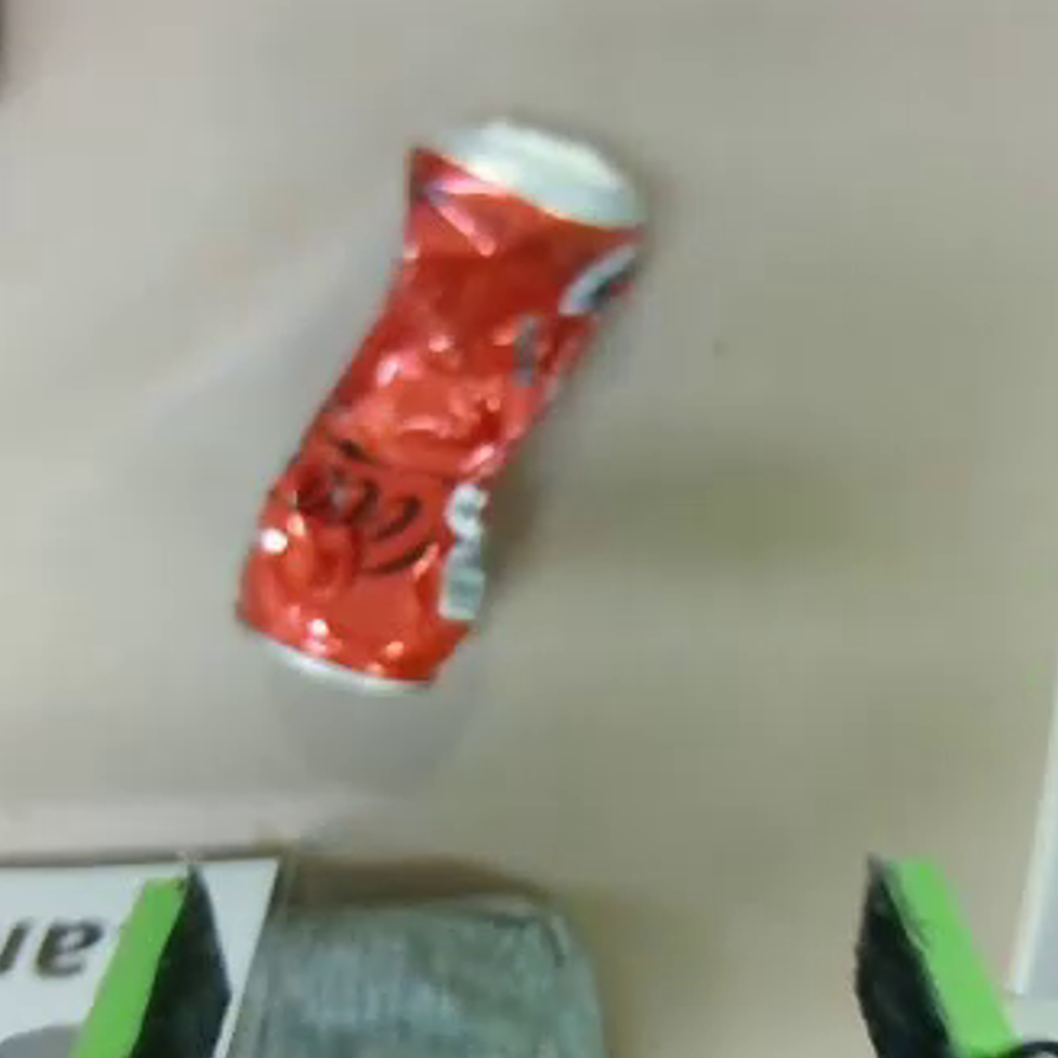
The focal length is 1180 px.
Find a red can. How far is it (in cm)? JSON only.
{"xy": [433, 411], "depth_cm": 25.0}
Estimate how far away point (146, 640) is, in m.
0.30
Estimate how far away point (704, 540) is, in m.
0.29
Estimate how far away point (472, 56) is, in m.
0.26
